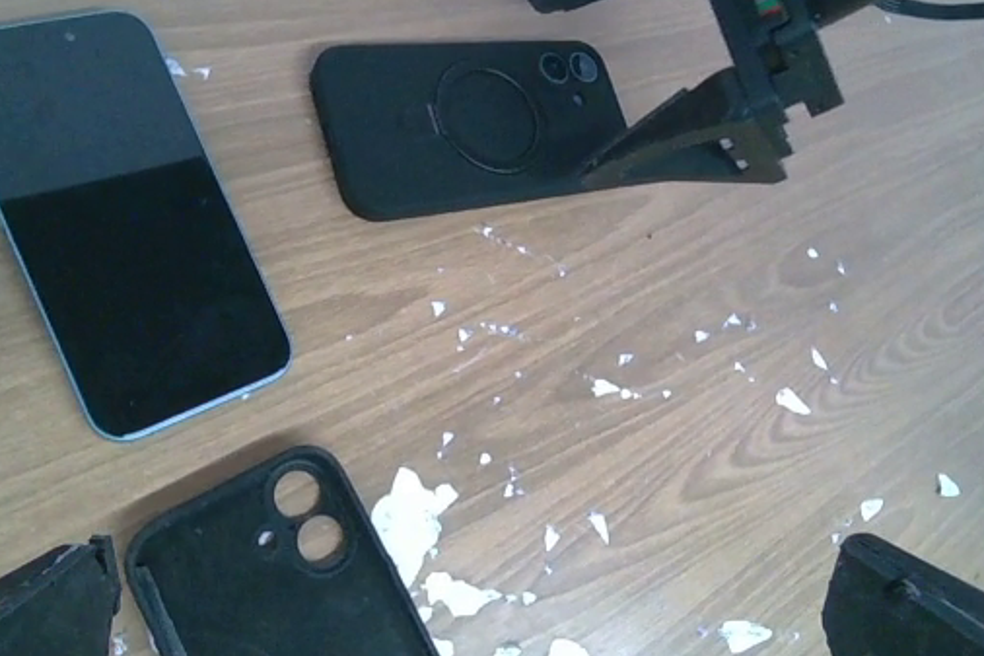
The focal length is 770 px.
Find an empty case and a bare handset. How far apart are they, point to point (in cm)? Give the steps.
Empty case: pixel (300, 627), depth ≈ 25.2 cm
Bare handset: pixel (109, 218), depth ≈ 25.7 cm
Offset in the image plane ≈ 15.1 cm
Depth offset = 25.7 - 25.2 = 0.5 cm
Straight-line distance = √(offset in the image plane² + depth offset²) = √(15.1² + 0.5²) = 15.1 cm
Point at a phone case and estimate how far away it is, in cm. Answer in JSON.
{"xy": [446, 131], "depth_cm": 32.3}
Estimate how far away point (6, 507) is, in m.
0.229
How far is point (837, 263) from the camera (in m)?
0.429
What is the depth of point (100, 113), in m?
0.264
